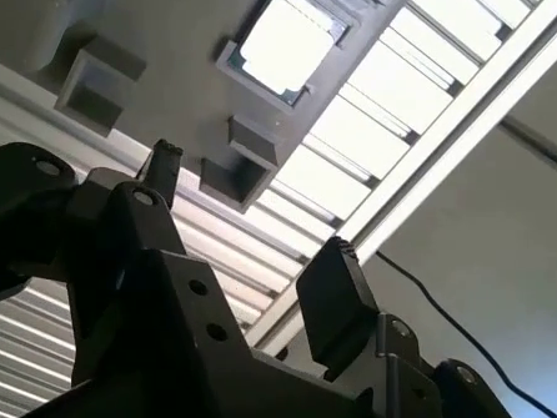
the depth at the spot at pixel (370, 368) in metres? approx. 0.104 m
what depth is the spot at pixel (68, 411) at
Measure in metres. approx. 0.061 m
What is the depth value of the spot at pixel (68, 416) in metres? approx. 0.061 m
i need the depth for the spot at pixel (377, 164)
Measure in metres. approx. 0.349 m
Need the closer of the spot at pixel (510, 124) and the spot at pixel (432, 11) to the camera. the spot at pixel (432, 11)
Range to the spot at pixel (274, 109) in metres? approx. 0.315 m
